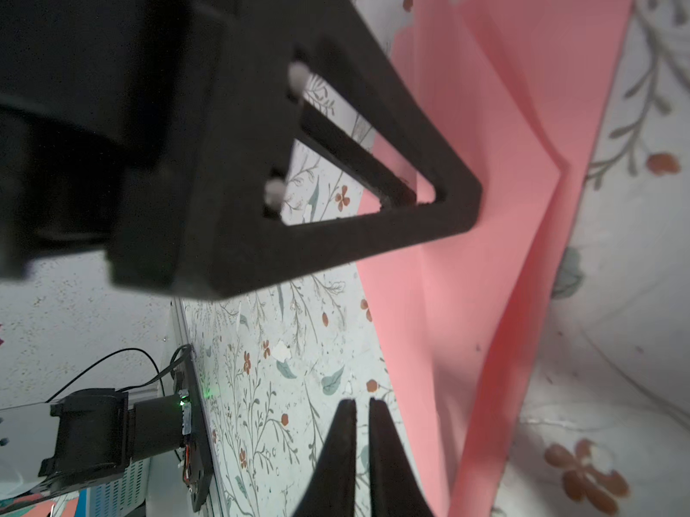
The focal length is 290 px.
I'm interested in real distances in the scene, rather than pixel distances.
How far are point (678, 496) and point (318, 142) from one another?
0.133 meters

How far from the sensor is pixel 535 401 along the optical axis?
3.33 inches

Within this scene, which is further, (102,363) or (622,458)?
(102,363)

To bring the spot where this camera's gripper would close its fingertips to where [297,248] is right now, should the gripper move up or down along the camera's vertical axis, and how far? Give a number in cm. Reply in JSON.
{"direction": "up", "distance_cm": 5.0}

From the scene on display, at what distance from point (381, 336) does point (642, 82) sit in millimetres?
118

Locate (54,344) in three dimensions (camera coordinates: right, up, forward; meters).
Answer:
(-0.532, -0.148, 0.573)

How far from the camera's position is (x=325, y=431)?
0.555 feet

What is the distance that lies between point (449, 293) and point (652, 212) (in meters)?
0.058

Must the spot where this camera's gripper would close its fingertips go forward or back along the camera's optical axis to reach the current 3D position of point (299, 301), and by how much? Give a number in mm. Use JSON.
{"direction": "forward", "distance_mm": 109}

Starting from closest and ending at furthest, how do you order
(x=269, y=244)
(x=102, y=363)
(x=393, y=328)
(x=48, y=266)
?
(x=269, y=244) → (x=393, y=328) → (x=48, y=266) → (x=102, y=363)

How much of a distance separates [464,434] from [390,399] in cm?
3.9

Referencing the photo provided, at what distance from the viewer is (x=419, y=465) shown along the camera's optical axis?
0.115 meters

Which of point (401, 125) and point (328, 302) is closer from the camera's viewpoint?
point (401, 125)

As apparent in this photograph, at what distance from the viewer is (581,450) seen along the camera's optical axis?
75mm

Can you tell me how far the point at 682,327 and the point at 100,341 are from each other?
795mm

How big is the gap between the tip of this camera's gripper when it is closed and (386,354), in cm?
4.1

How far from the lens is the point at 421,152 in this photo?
0.246ft

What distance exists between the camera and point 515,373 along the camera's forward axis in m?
0.088

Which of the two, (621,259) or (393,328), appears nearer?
(621,259)

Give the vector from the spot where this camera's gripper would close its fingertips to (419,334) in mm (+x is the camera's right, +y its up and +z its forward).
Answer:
(26, 19, 23)

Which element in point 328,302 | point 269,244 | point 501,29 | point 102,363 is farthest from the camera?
point 102,363

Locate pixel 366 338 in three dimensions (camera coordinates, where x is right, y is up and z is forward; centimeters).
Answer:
(1.2, -3.8, 14.6)

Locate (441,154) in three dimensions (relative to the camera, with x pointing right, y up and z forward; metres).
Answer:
(0.028, 0.028, 0.080)

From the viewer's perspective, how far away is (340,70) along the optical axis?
0.064 m

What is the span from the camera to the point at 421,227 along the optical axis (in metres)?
0.080

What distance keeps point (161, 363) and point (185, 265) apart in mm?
758

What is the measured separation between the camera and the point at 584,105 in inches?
3.03
